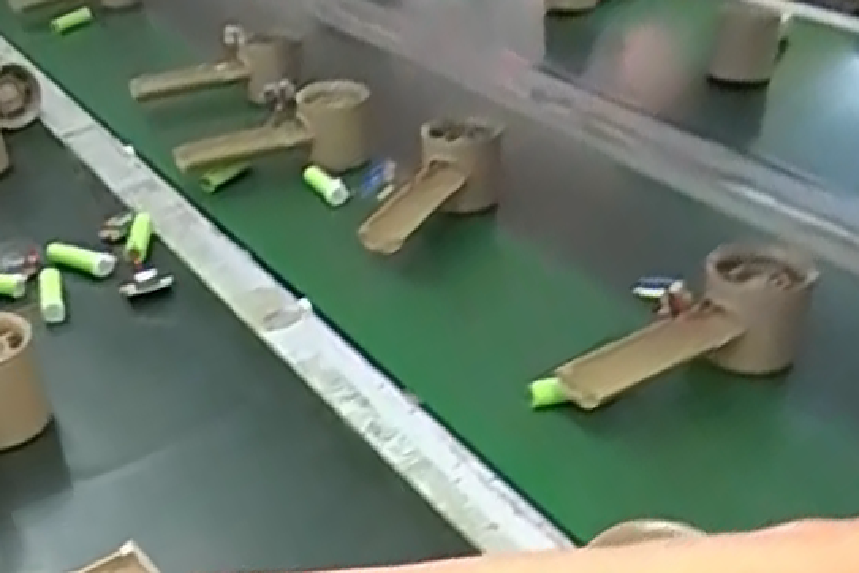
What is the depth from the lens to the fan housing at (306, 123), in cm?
84.3
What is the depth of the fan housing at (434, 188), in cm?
74.3
